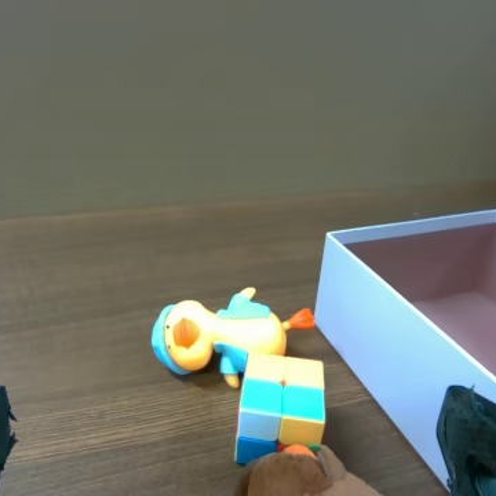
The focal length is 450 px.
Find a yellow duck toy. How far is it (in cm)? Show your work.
Location: (240, 331)
Endpoints: (157, 355), (313, 323)
Size in the image = sqrt((313 - 157)**2 + (355 - 323)**2) = 159 px
Physical size ~ 12.2 cm
Distance from the camera = focal length * physical size / size in the image = 450 * 12.2 / 159 = 34.5 cm
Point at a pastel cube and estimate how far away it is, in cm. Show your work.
Location: (303, 371)
Endpoints: (285, 370), (322, 374)
Size in the image = sqrt((322 - 285)**2 + (374 - 370)**2) = 37 px
Physical size ~ 2.3 cm
Distance from the camera = focal length * physical size / size in the image = 450 * 2.3 / 37 = 28.0 cm
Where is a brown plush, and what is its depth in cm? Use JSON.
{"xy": [285, 474], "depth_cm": 20.7}
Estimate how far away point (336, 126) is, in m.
0.642
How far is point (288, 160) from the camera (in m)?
0.650
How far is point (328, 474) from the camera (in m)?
0.204
